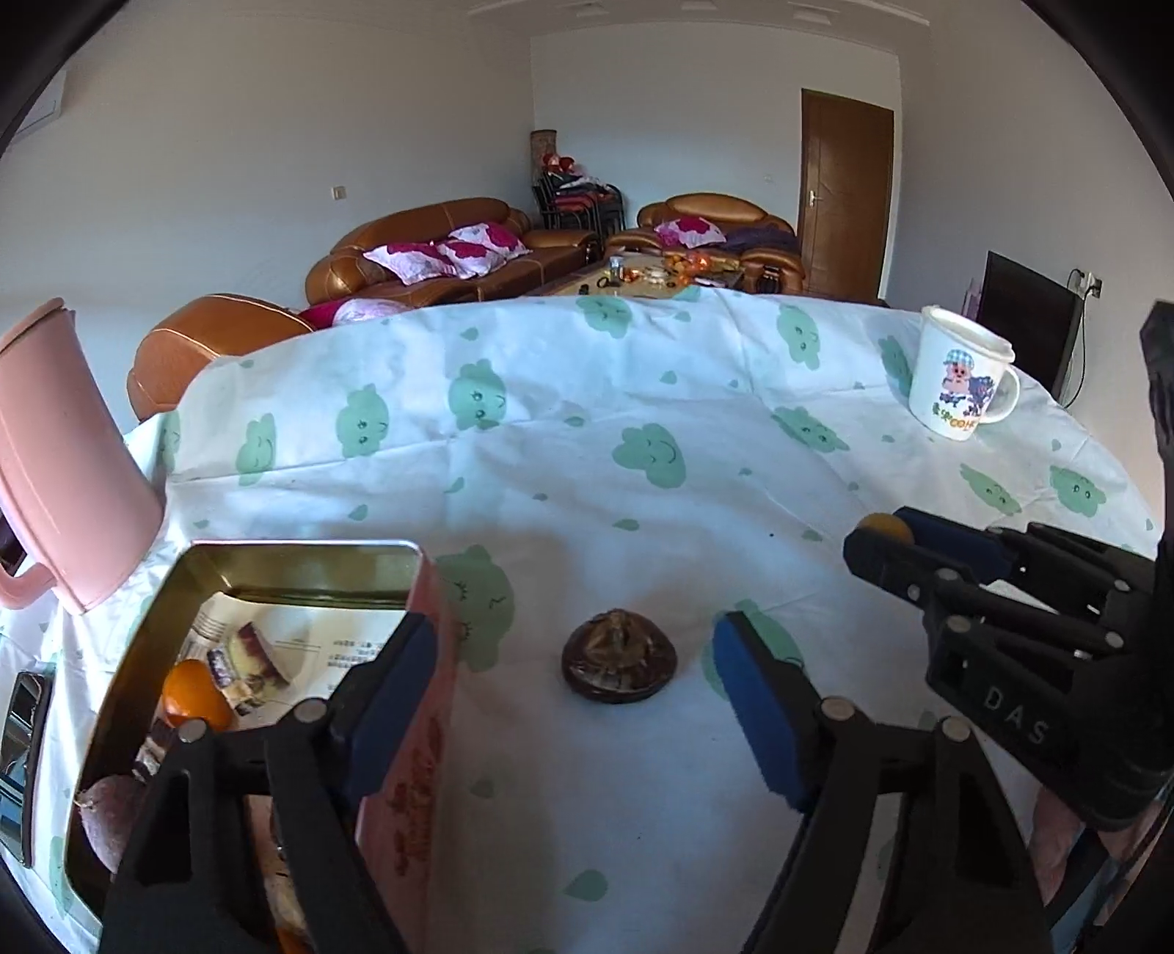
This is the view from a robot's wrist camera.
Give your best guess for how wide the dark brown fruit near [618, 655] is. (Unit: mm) It measures about 41 mm.
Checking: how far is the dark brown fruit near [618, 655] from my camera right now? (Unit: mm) I'd estimate 153 mm.
